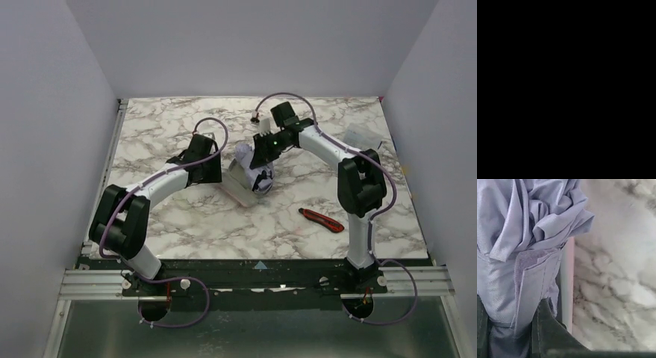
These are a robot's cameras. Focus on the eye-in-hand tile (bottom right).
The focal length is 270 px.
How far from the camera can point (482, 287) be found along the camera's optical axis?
0.334 ft

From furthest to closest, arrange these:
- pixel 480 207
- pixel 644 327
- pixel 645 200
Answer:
pixel 644 327
pixel 645 200
pixel 480 207

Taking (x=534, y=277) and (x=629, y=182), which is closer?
(x=534, y=277)

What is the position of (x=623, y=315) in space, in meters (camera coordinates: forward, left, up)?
(0.208, -0.041, -0.035)

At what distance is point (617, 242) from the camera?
197mm

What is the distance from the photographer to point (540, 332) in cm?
9.3

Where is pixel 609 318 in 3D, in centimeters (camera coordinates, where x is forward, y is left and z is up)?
(21.3, -3.2, -3.8)

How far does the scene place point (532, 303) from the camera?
4.22 inches

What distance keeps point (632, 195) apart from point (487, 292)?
4.95 inches

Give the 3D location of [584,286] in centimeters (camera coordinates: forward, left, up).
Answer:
(21.3, -1.3, -1.3)

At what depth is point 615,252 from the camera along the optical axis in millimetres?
199

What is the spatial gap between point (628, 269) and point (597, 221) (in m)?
0.04

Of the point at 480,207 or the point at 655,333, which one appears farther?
the point at 655,333

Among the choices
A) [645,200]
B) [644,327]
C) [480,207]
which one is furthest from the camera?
[644,327]

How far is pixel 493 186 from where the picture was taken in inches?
3.49

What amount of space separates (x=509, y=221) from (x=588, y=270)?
0.409 ft

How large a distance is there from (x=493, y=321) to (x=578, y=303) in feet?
0.39

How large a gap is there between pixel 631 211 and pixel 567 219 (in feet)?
0.31

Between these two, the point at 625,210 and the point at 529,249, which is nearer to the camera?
the point at 529,249

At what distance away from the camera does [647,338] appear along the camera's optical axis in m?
0.21

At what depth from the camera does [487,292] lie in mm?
102

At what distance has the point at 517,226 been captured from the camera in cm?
9.3
